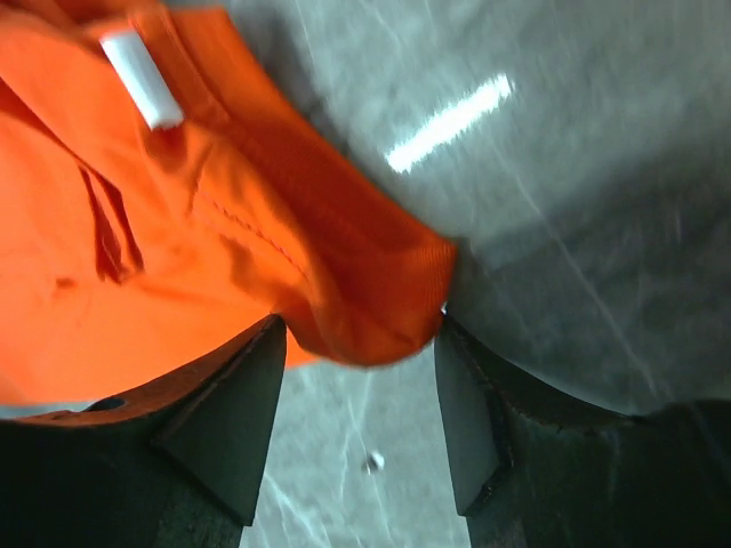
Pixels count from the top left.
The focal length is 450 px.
> If this photo were mirrored left to right, would the small white tag at <126, 50> end up on the right half?
yes
> To extend this photo's scene beyond the gripper, continuing away from the small white tag at <126, 50>, should I add canvas on the right or left edge?
right
